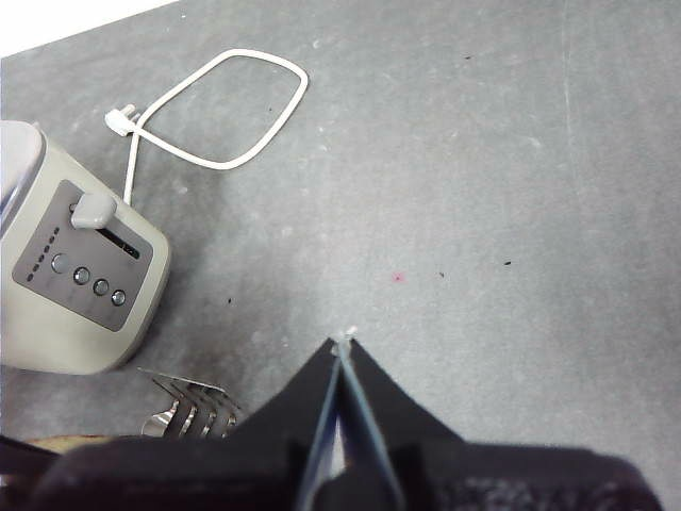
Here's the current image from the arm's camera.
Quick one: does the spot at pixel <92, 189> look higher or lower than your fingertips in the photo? Higher.
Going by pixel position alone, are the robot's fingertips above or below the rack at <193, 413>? Above.
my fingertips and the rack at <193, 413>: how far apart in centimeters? Approximately 31.1 cm.
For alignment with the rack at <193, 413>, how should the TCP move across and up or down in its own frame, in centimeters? 12.8 cm to the left and 19.3 cm down.
